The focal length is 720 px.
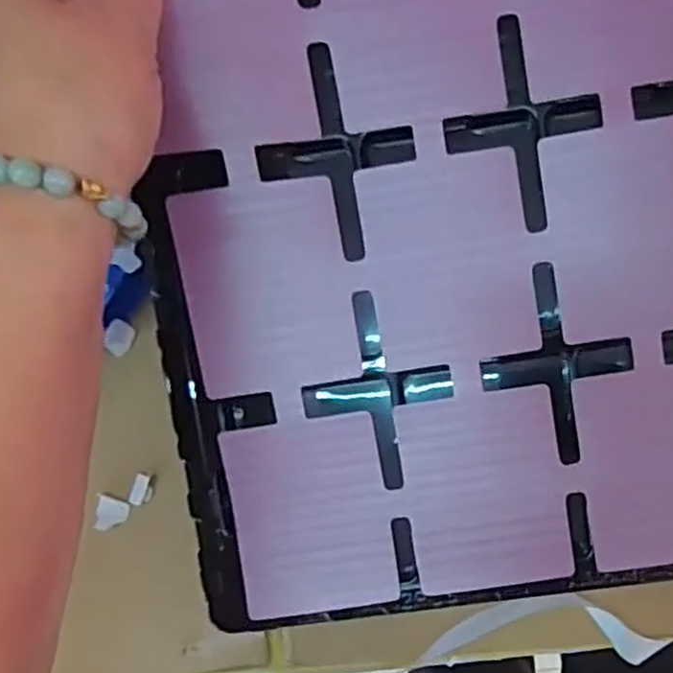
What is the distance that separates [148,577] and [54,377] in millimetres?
250

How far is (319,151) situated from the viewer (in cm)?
34.3

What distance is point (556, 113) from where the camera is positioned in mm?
317

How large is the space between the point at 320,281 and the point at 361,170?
52 millimetres

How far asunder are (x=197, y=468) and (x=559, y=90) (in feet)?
0.779

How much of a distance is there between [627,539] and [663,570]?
2.3cm

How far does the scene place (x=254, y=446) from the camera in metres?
0.346

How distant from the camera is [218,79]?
344mm

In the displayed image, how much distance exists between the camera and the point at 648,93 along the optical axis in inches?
12.10

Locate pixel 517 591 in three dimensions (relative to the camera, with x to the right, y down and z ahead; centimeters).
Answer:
(8.4, 11.9, 31.5)

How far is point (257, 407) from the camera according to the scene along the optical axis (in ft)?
1.129

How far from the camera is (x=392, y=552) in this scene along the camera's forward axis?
32.8cm

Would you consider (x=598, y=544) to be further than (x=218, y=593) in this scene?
No

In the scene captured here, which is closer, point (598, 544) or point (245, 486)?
point (598, 544)

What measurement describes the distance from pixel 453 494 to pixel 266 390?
9.8 cm

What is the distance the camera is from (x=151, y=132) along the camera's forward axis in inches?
11.59

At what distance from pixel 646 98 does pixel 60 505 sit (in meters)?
0.280

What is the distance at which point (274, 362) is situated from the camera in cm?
34.3

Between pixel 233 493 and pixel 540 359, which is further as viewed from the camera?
pixel 233 493

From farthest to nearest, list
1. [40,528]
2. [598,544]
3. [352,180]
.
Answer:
1. [352,180]
2. [598,544]
3. [40,528]

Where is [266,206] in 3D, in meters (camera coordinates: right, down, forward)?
(-0.027, -0.054, 0.343)

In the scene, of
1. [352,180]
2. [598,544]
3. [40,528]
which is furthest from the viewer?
[352,180]

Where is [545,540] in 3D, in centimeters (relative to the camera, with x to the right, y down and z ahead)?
(9.6, 9.4, 31.2)
